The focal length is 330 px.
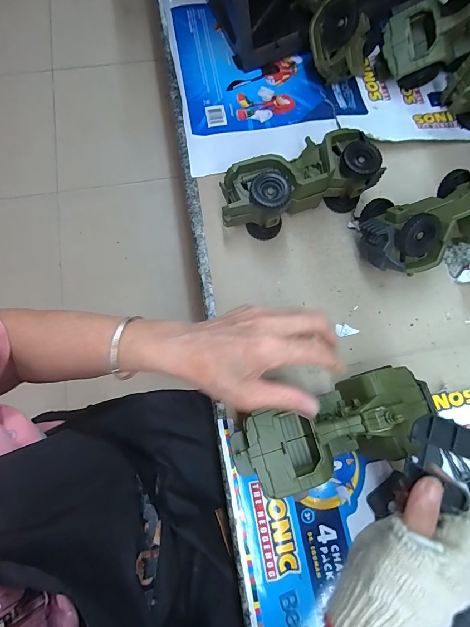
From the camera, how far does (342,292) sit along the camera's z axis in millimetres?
413

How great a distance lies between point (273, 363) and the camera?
0.846 ft

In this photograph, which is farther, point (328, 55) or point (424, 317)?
point (328, 55)

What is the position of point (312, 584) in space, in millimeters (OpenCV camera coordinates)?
(76, 267, 327)

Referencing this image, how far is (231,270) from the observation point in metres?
0.418

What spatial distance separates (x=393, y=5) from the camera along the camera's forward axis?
19.14 inches

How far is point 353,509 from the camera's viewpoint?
342 mm

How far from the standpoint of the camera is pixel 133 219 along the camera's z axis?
1.269 m

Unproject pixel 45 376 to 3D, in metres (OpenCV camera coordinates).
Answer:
(-0.184, 0.062, 0.325)

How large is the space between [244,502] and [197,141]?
0.457 metres

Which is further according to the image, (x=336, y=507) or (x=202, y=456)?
(x=202, y=456)

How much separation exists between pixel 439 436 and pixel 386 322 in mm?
175

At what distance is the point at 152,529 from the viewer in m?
0.348

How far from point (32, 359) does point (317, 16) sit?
1.758 ft

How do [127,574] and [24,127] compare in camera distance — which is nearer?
[127,574]

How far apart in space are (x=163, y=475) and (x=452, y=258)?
0.476 meters

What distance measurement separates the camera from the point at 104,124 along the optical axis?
1574 millimetres

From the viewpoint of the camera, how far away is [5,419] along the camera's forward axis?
275 mm

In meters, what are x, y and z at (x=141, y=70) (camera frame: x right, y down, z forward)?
(-0.395, -1.028, 1.413)

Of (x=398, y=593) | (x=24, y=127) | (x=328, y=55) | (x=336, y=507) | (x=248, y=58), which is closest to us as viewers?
(x=398, y=593)

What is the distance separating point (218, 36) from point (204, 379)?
542mm

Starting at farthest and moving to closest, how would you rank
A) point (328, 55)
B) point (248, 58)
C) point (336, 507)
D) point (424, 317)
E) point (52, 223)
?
point (52, 223) > point (248, 58) > point (328, 55) > point (424, 317) > point (336, 507)

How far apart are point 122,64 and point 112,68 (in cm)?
4.6
